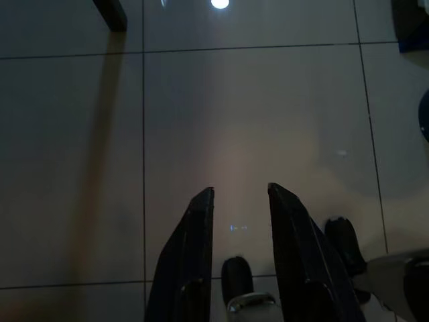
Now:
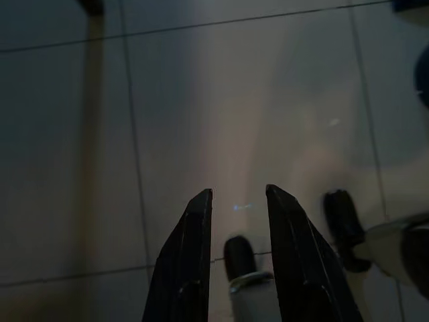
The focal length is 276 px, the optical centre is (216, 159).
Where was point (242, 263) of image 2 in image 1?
[240, 285]
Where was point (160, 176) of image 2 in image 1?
[165, 190]
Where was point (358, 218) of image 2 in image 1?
[359, 248]
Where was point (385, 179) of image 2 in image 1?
[387, 211]
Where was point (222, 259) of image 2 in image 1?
[220, 278]
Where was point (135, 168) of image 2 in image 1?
[140, 180]
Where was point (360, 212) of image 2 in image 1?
[361, 242]
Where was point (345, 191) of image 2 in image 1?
[347, 220]
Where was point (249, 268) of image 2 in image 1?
[248, 290]
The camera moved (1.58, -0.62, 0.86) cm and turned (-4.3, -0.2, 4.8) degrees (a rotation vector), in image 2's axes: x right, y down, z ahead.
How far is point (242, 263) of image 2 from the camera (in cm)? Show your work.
Same point in image 1: (240, 285)
Lens distortion: small
Without the rotation = (240, 285) rotated by (4.3, 0.2, -4.8) degrees = (250, 258)
Shift in x = 250 - 242 = 8 px, too small to triangulate
Estimated depth ≈ 58.8 cm
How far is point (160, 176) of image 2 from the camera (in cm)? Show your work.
Same point in image 1: (165, 190)
Lens distortion: small
Without the rotation = (165, 190) rotated by (4.3, 0.2, -4.8) degrees = (168, 173)
Shift in x = 168 - 160 = 8 px, too small to triangulate
Estimated depth ≈ 62.2 cm
